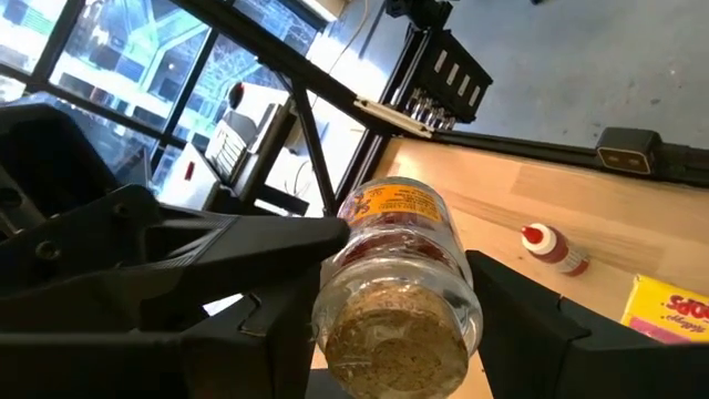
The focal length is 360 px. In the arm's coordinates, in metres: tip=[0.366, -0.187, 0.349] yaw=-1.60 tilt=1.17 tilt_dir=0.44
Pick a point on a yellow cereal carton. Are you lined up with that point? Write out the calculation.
Yellow cereal carton: at (666, 309)
Spot straight below the gripper: (391, 265)
Error right in the image ≈ 0.032 m
Error up in the image ≈ 0.034 m (measured parallel to the ground, though from here the point appears below the landing spot)
Image right, in the arm's axes = (cos(yaw), sin(yaw)) = (cos(-1.60), sin(-1.60)) = (-0.029, -1.000)
Image up, in the arm's axes = (-sin(yaw), cos(yaw)) = (1.000, -0.029)
Move = error right * image right + error up * image up = 0.032 * (-0.029, -1.000) + 0.034 * (1.000, -0.029) = (0.033, -0.033) m
Goal = tip + move = (0.366, -0.187) + (0.033, -0.033) = (0.399, -0.220) m
Length of the move = sqrt(0.033^2 + (-0.033)^2) = 0.047 m
Lined up (within 0.02 m)? 0.047 >= 0.02, so no
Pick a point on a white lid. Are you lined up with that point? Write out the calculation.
White lid: at (540, 248)
Spot straight below the gripper: (391, 265)
Error right in the image ≈ -0.039 m (measured parallel to the ground, though from here the point appears right of the landing spot)
Error up in the image ≈ 0.114 m
Image right, in the arm's axes = (cos(yaw), sin(yaw)) = (cos(-1.60), sin(-1.60)) = (-0.029, -1.000)
Image up, in the arm's axes = (-sin(yaw), cos(yaw)) = (1.000, -0.029)
Move = error right * image right + error up * image up = -0.039 * (-0.029, -1.000) + 0.114 * (1.000, -0.029) = (0.115, 0.036) m
Goal = tip + move = (0.366, -0.187) + (0.115, 0.036) = (0.481, -0.151) m
Length of the move = sqrt(0.115^2 + 0.036^2) = 0.121 m
Lined up (within 0.02 m)? 0.121 >= 0.02, so no
